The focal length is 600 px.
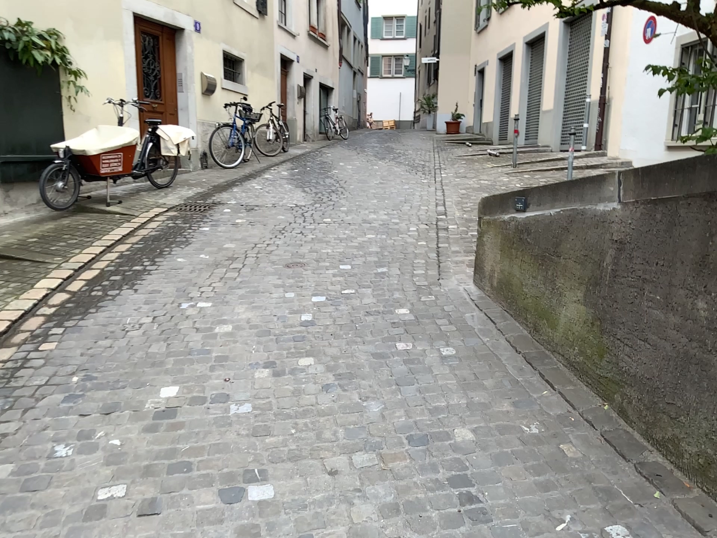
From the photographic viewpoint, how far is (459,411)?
8.87 feet

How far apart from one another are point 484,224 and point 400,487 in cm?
222

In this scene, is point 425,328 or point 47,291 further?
point 47,291

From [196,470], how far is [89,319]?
1.87 meters

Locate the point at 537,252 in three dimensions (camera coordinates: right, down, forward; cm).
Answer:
(105, -10, 337)

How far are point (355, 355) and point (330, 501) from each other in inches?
46.0

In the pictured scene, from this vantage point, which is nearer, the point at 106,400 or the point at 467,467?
the point at 467,467

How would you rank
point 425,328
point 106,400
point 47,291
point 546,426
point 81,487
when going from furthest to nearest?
point 47,291
point 425,328
point 106,400
point 546,426
point 81,487

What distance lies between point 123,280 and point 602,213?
133 inches

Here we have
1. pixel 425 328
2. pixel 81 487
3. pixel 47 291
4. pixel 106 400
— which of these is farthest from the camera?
pixel 47 291

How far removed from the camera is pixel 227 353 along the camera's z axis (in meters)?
3.31

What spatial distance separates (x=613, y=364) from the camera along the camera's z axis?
2672mm

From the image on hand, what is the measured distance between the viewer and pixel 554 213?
319 centimetres

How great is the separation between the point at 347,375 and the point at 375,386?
0.18 m

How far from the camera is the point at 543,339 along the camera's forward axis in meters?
3.27

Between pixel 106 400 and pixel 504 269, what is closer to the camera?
pixel 106 400

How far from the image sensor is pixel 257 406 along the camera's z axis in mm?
2777

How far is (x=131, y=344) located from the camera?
11.3ft

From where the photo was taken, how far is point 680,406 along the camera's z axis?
229 centimetres

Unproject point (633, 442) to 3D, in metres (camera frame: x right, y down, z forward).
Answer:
(1.14, 0.71, 2.43)

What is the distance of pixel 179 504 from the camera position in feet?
7.04

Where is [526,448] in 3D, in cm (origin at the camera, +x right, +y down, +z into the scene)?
(71, 73, 244)

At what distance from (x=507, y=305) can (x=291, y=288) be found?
1.51 metres
